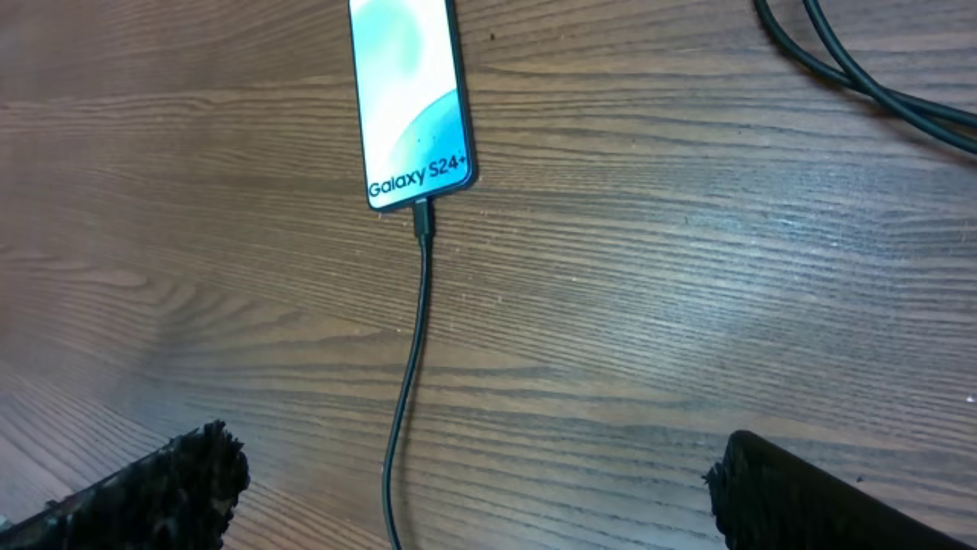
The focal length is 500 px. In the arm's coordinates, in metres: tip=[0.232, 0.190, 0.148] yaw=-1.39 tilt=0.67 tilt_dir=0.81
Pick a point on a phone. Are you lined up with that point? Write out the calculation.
Phone: at (415, 121)
Going straight down, the gripper lands at: (627, 376)
Gap right in the picture ~ -0.120 m
Gap up in the picture ~ 0.146 m
Picture right, in the arm's axes = (cos(yaw), sin(yaw)) = (cos(-1.39), sin(-1.39)) = (0.180, -0.984)
Picture up, in the arm's axes = (-sin(yaw), cos(yaw)) = (0.984, 0.180)
Move = gap right * picture right + gap up * picture up = -0.120 * (0.180, -0.984) + 0.146 * (0.984, 0.180) = (0.122, 0.144) m
New position = tip + move = (0.232, 0.190) + (0.122, 0.144) = (0.354, 0.334) m
Distance to move = sqrt(0.122**2 + 0.144**2) = 0.189 m
Lined up (within 0.02 m)? 0.189 >= 0.02, so no
